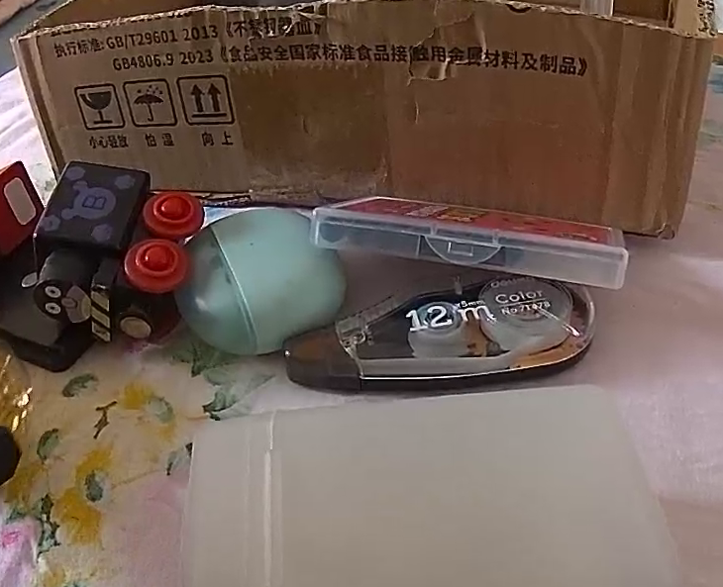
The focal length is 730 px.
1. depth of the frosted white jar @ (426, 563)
4.4 inches
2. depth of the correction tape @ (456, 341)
7.8 inches
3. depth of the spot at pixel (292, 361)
7.8 inches
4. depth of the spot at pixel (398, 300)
8.3 inches
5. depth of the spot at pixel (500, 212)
8.9 inches
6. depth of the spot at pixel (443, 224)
8.1 inches
